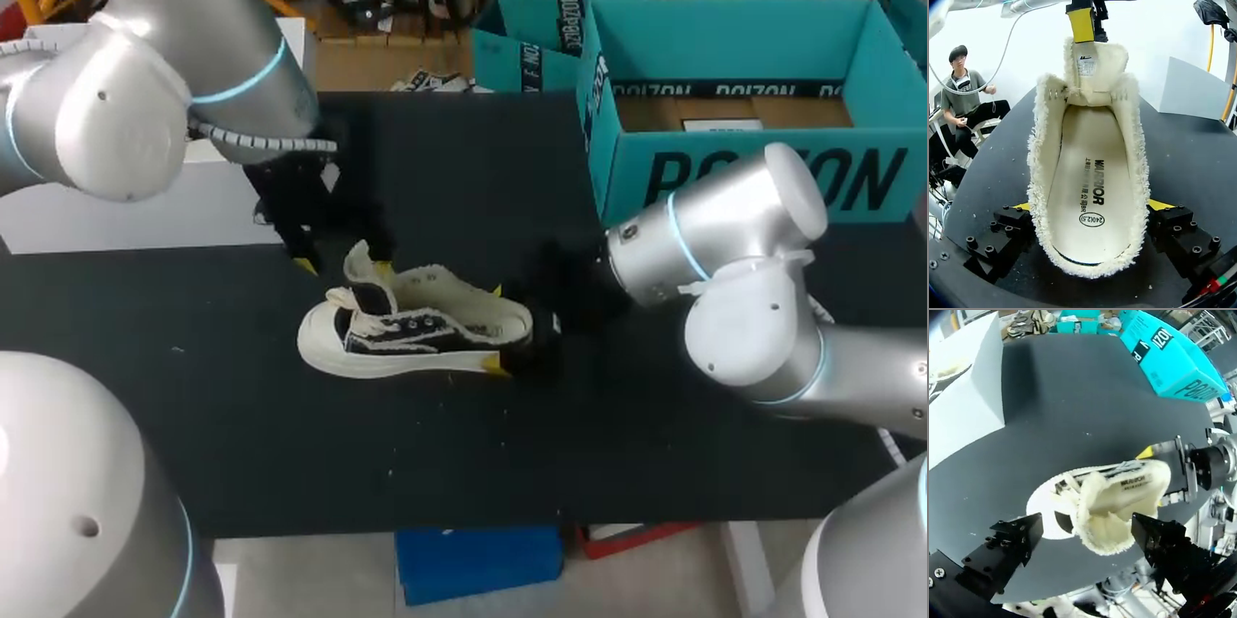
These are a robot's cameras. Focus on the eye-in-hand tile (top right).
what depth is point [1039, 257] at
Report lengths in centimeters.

8.4 centimeters

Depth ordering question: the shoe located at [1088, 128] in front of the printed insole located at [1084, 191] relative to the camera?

No

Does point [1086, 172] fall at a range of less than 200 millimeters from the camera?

Yes

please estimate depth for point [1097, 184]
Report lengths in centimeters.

10.2 centimeters

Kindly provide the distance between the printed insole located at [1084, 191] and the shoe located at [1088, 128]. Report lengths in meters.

0.069 meters

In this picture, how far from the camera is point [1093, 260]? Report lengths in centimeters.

6.2 centimeters

